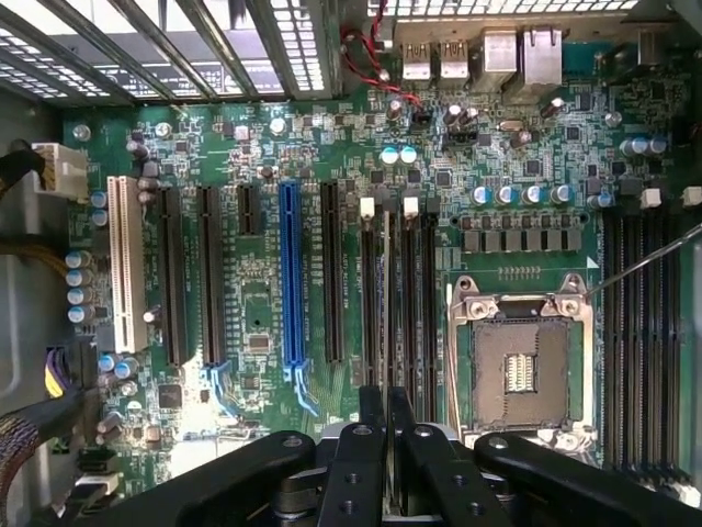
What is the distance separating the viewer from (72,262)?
0.212m

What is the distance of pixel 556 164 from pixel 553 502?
0.581 ft

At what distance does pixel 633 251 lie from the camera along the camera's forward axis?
0.217m

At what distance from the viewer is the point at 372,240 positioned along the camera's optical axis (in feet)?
0.713

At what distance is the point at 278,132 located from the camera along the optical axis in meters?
0.217

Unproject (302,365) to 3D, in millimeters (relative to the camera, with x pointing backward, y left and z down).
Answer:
(-214, 24, 48)

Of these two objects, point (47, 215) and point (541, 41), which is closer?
point (541, 41)

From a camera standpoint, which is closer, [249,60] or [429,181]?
[249,60]

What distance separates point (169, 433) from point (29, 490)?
0.068m

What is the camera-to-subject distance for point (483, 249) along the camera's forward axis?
0.217 m

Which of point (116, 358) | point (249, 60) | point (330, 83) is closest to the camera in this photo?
point (249, 60)

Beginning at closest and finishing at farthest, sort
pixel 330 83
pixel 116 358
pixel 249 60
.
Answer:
pixel 249 60
pixel 330 83
pixel 116 358

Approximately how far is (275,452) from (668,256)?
0.724 feet

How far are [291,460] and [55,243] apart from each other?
7.50 inches

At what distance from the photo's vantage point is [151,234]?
0.220 metres

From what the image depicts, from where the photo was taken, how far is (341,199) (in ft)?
0.721

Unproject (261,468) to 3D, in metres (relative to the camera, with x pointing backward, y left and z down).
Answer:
(-0.090, 0.018, 0.042)

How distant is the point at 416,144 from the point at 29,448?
0.676 feet

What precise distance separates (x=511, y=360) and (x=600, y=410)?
56 millimetres

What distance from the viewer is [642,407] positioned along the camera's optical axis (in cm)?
22.5

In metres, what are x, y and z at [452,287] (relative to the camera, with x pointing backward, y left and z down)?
(-0.221, -0.052, 0.010)

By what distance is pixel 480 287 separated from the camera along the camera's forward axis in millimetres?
221

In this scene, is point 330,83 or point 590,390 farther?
point 590,390
